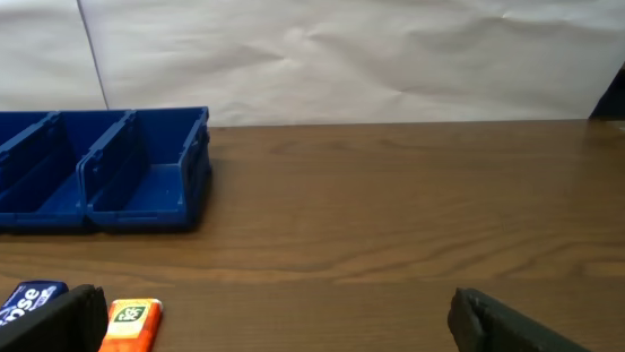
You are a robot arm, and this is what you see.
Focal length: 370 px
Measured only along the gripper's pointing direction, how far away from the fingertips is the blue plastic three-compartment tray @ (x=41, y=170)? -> 29.8 centimeters forward.
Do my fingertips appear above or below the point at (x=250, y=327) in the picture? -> In the picture, the fingertips are above the point at (x=250, y=327).
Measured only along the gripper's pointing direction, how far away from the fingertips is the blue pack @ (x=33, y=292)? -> 12.7 centimeters forward.
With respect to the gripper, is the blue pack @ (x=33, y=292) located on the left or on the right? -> The answer is left.
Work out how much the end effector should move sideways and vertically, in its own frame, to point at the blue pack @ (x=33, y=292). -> The in-plane displacement from the gripper axis to the blue pack @ (x=33, y=292) amounts to 19.2 centimeters left and 13.7 centimeters down.
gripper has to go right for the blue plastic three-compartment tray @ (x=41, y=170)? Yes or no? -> no
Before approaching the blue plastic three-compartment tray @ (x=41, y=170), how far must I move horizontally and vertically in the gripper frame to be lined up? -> Move the gripper 28.3 centimeters left and 12.2 centimeters down.
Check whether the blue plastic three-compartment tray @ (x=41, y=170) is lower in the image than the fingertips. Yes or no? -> No.
